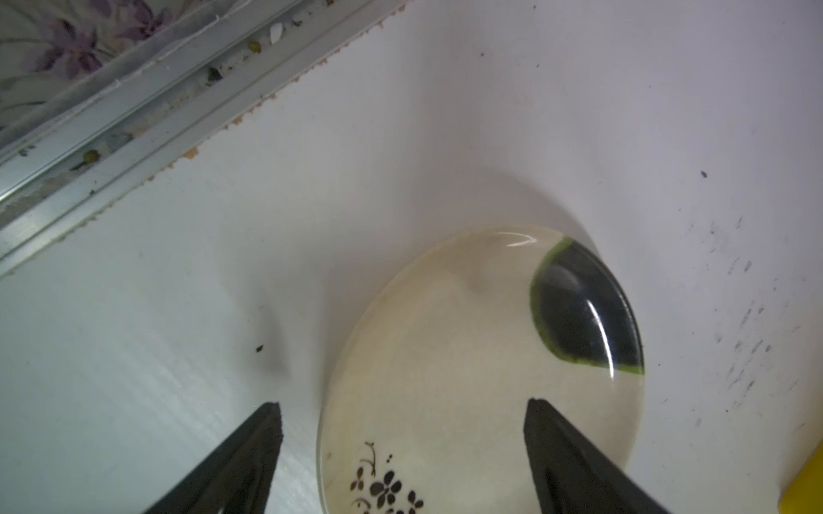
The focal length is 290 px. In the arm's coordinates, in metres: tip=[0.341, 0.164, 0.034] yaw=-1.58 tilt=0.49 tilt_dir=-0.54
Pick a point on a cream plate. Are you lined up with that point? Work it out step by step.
Cream plate: pixel (445, 347)
Spot straight below the gripper: (387, 382)
Error right in the picture ≈ 0.026 m
Error up in the picture ≈ 0.011 m
Picture right, in the arm's axes = (cos(yaw), sin(yaw)) = (cos(-1.58), sin(-1.58)) = (-0.009, -1.000)
Picture up, in the arm's axes = (-sin(yaw), cos(yaw)) = (1.000, -0.009)
Move = error right × picture right + error up × picture up = 0.026 × (-0.009, -1.000) + 0.011 × (1.000, -0.009) = (0.011, -0.026) m
New position = tip + move = (0.341, 0.164) + (0.011, -0.026) = (0.352, 0.138) m
Length of the move = √(0.011² + (-0.026)²) = 0.028 m
Lined up (within 0.02 m)? 0.028 ≥ 0.02, so no
